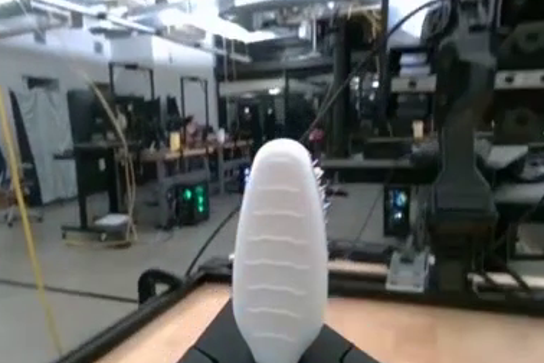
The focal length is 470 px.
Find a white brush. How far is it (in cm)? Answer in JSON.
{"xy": [278, 267], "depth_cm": 7.9}
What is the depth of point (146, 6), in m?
5.500
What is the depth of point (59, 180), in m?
5.925
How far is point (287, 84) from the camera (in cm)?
552.3
